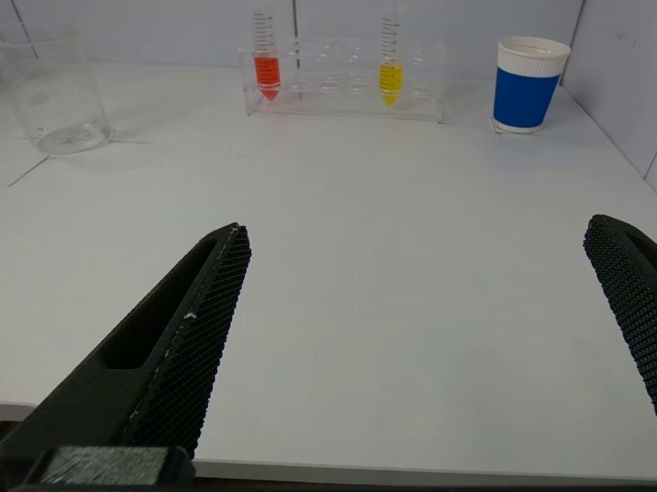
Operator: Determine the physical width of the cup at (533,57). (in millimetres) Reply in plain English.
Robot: The estimated width of the cup at (533,57) is 63 mm.
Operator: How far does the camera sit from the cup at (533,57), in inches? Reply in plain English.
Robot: In camera coordinates, the cup at (533,57) has a depth of 17.9 in.
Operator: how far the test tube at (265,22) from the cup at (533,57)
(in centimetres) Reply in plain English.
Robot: From the test tube at (265,22) to the cup at (533,57) it is 35.9 cm.
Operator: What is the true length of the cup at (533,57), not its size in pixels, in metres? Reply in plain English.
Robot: The actual length of the cup at (533,57) is close to 0.107 m.
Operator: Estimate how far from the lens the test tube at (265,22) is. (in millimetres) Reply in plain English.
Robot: The camera sees the test tube at (265,22) at a depth of 596 mm.
